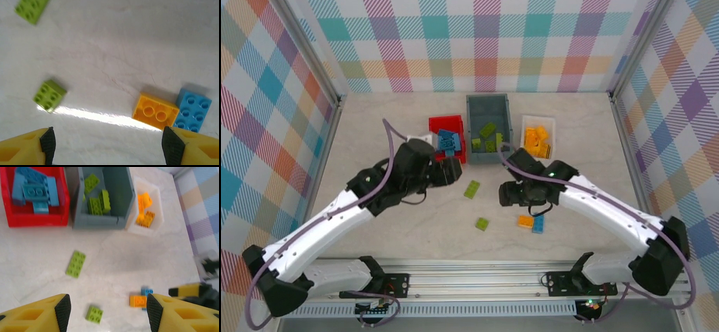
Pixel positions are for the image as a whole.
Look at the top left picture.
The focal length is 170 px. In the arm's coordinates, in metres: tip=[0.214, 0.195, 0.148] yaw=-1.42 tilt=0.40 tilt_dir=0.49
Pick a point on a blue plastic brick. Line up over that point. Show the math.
Blue plastic brick: pixel (192, 109)
Going straight down, the gripper lands at: (122, 90)
Offset right in the image ≈ 0.084 m
Offset up in the image ≈ -0.019 m
Image right, in the arm's axes = (cos(yaw), sin(yaw)) = (cos(-1.42), sin(-1.42)) = (0.150, -0.989)
Image up, in the arm's axes = (-sin(yaw), cos(yaw)) = (0.989, 0.150)
Move = offset right × image right + offset up × image up = 0.084 × (0.150, -0.989) + (-0.019) × (0.989, 0.150) = (-0.006, -0.086) m
Goal = tip + move = (0.214, 0.195) + (-0.006, -0.086) = (0.208, 0.109) m
Length of the move = √((-0.006)² + (-0.086)²) = 0.086 m
Already lined up (within 0.02 m)? 0.086 ≥ 0.02, so no
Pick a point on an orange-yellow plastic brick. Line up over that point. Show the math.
Orange-yellow plastic brick: pixel (156, 111)
Going straight down, the gripper lands at: (122, 90)
Offset right in the image ≈ 0.042 m
Offset up in the image ≈ -0.023 m
Image right, in the arm's axes = (cos(yaw), sin(yaw)) = (cos(-1.42), sin(-1.42)) = (0.150, -0.989)
Image up, in the arm's axes = (-sin(yaw), cos(yaw)) = (0.989, 0.150)
Move = offset right × image right + offset up × image up = 0.042 × (0.150, -0.989) + (-0.023) × (0.989, 0.150) = (-0.016, -0.045) m
Goal = tip + move = (0.214, 0.195) + (-0.016, -0.045) = (0.198, 0.150) m
Length of the move = √((-0.016)² + (-0.045)²) = 0.048 m
Already lined up (within 0.02 m)? 0.048 ≥ 0.02, so no
